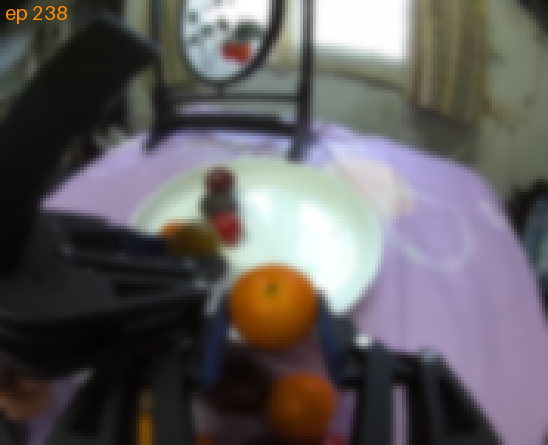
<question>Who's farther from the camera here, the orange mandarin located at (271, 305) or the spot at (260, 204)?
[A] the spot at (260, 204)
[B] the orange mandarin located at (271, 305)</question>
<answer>[A]</answer>
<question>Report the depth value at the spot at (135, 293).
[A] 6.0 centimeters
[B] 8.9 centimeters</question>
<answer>[A]</answer>
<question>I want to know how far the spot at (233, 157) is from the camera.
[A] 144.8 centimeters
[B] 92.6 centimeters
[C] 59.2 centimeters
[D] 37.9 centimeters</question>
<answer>[D]</answer>
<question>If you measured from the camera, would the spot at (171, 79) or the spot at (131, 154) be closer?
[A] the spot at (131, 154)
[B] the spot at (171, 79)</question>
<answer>[A]</answer>
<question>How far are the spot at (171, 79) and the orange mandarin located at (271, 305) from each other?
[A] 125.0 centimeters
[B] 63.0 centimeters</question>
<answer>[A]</answer>
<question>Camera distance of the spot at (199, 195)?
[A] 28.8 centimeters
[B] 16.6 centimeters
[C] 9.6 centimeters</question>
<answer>[A]</answer>
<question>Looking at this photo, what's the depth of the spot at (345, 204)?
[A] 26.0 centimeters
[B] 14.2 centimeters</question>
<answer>[A]</answer>
